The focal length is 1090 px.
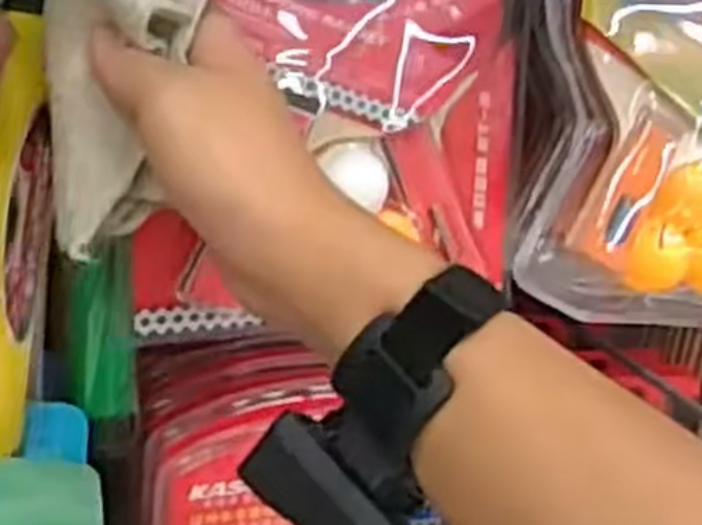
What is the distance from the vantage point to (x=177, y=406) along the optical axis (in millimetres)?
588

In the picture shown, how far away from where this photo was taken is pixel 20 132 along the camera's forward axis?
45.2cm

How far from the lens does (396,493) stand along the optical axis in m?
0.353

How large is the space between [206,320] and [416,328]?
0.707 ft

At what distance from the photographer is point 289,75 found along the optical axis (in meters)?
0.493

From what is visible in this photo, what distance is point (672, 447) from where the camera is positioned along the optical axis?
12.12 inches

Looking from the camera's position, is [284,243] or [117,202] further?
[117,202]

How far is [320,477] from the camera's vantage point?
14.26 inches

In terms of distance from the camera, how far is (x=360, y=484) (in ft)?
1.175

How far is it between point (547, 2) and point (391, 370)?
10.57 inches

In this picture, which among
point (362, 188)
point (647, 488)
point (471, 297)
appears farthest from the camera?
point (362, 188)

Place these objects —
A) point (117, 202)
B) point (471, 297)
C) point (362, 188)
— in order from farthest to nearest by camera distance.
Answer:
point (362, 188), point (117, 202), point (471, 297)

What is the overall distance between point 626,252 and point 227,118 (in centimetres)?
25.1

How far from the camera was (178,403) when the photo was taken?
1.960 feet

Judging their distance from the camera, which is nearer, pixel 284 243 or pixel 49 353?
pixel 284 243

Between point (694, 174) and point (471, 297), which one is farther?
point (694, 174)

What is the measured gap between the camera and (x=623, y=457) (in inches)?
11.93

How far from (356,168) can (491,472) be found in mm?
218

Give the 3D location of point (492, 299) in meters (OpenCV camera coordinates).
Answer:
(0.045, 0.012, 0.341)

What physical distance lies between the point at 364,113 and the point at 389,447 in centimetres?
20.6

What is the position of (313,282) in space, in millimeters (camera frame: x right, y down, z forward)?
(-12, 6, 353)

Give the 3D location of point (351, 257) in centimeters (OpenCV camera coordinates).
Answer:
(0.0, -0.2, 35.0)

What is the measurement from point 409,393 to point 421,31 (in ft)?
0.741
